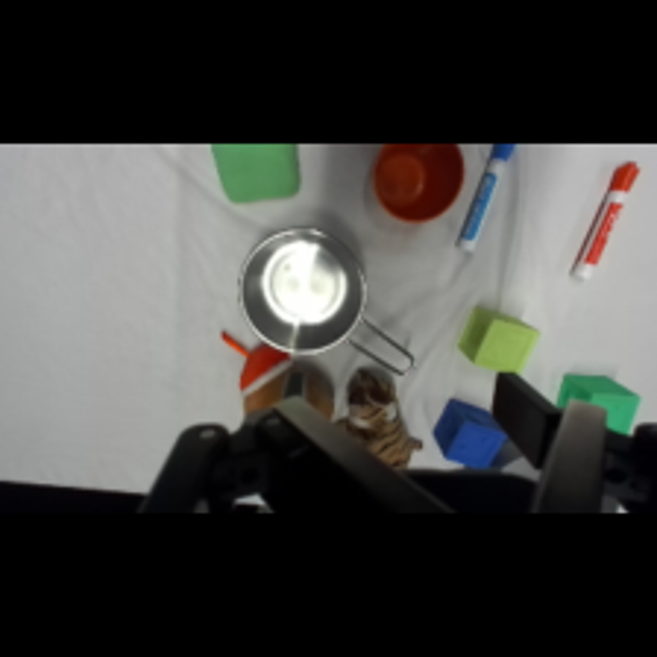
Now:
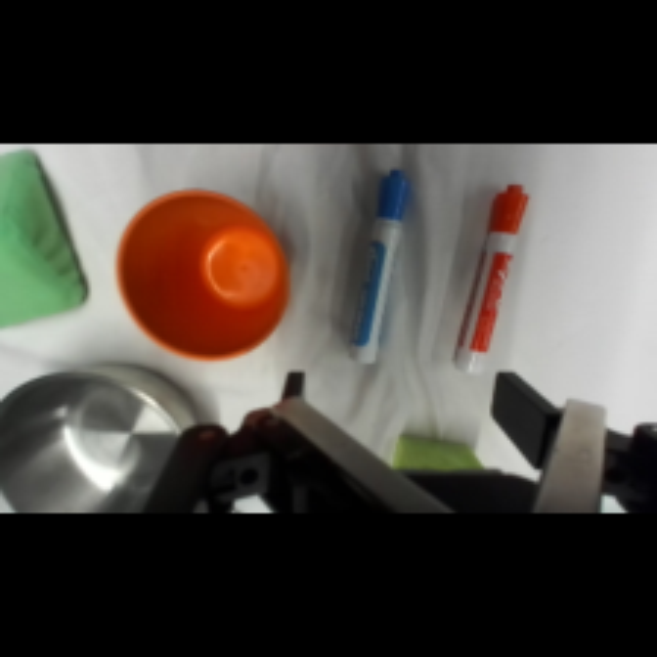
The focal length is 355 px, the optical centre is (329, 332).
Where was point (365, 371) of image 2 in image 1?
[464, 257]
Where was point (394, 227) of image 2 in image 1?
[502, 165]
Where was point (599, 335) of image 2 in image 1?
[611, 253]
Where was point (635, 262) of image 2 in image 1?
[641, 207]
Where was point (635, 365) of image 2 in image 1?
[629, 275]
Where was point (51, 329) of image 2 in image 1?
[269, 208]
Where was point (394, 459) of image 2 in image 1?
[470, 319]
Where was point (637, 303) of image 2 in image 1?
[638, 234]
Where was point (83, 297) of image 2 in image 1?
[297, 188]
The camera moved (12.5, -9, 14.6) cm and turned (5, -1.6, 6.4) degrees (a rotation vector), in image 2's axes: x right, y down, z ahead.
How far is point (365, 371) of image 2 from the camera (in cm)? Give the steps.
Match in image 1: (464, 257)
Lens distortion: small
Without the rotation = (464, 257) rotated by (-5, 1.6, -6.4) degrees = (466, 273)
Parallax in x = 466 − 365 = 101 px
Pixels from centre = 466 − 329 = 137 px
Depth = (focal length × move right − pixels from centre × move ahead) / parallax = (355 × 12.5 − 137 × 14.6) / 101 = (4437.5 − 2000.2) / 101 = 2437.3 / 101 = 24.1 cm
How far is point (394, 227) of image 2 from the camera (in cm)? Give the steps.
Match in image 1: (502, 165)
Lens distortion: small
Without the rotation = (502, 165) rotated by (-5, 1.6, -6.4) degrees = (490, 181)
Parallax in x = 490 − 394 = 96 px
Pixels from centre = 490 − 329 = 161 px
Depth = (focal length × move right − pixels from centre × move ahead) / parallax = (355 × 12.5 − 161 × 14.6) / 96 = (4437.5 − 2350.6) / 96 = 2086.9 / 96 = 21.7 cm
